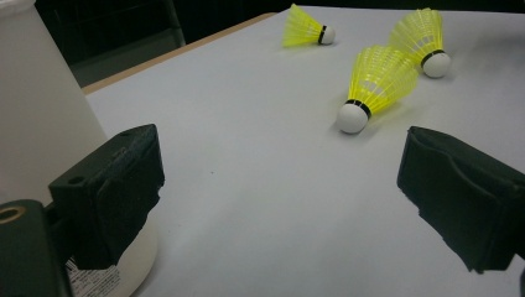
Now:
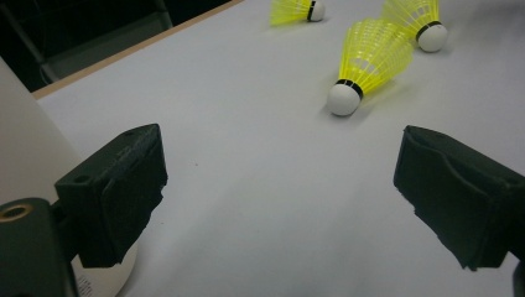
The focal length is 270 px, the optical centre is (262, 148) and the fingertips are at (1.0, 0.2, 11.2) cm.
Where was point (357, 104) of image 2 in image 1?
[365, 123]
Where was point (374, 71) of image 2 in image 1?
[381, 93]
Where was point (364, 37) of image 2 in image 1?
[373, 62]
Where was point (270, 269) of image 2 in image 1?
[277, 271]
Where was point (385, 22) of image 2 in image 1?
[393, 49]
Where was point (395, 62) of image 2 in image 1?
[401, 86]
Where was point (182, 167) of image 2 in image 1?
[198, 175]
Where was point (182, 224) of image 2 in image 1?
[198, 227]
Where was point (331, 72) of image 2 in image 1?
[340, 92]
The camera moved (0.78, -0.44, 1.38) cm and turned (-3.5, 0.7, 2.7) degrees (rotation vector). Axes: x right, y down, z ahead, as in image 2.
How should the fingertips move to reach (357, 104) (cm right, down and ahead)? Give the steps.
Same point in image 1: (365, 123)
Lens distortion: small
Without the rotation = (365, 123) rotated by (3.5, -0.7, -2.7) degrees = (360, 102)
Disparity in x = 360 - 357 = 3 px, too small to triangulate
Estimated depth ≈ 22.6 cm
Right of the camera = (x - centre x) · depth / focal length = (357 - 262) · 22.6 / 270 = 8.0 cm
Down from the camera = (y - centre y) · depth / focal length = (104 - 148) · 22.6 / 270 = -3.7 cm
From the fingertips = (right, down, depth) - fingertips = (8.0, -3.7, 22.6) - (1.0, 0.2, 11.2) = (7.0, -3.9, 11.4) cm
Between the fingers? no
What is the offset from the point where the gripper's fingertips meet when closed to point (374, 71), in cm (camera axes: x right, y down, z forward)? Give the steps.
Same point in image 1: (381, 93)
Lens distortion: small
Without the rotation = (381, 93) rotated by (3.5, -0.7, -2.7) degrees = (376, 70)
Disparity in x = 376 - 374 = 2 px, too small to triangulate
Estimated depth ≈ 22.6 cm
Right of the camera ≈ 9.4 cm
Down from the camera ≈ -6.6 cm
From the fingertips = (right, down, depth) - fingertips = (9.4, -6.6, 22.6) - (1.0, 0.2, 11.2) = (8.4, -6.8, 11.4) cm
Between the fingers? no
